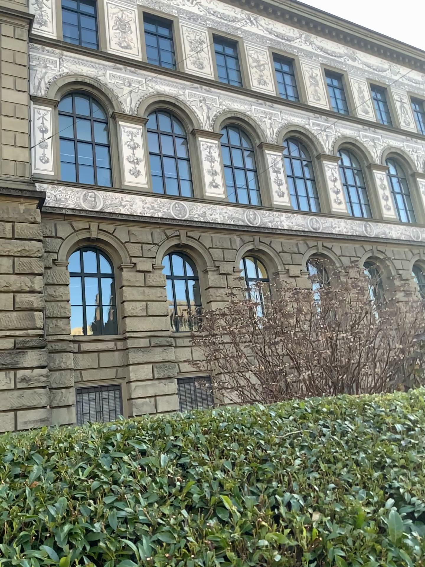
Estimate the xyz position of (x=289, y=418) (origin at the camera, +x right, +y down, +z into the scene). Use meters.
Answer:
(0.36, 0.65, 2.18)

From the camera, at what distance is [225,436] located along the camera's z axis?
6.32ft

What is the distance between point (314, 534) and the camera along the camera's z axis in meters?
1.37

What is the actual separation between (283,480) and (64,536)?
2.47ft

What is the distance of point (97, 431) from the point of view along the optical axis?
187cm

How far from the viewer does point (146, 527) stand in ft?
4.29

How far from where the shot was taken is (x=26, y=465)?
5.02 ft

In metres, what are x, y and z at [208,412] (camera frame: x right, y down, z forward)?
(-0.02, 0.65, 2.27)

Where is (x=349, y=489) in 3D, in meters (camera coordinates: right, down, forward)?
(0.47, 0.72, 1.61)

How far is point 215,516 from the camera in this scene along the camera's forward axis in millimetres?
1417

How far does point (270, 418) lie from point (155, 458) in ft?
2.25

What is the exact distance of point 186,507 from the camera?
143cm

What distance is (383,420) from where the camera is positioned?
2193 millimetres

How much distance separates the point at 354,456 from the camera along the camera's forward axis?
6.02 feet
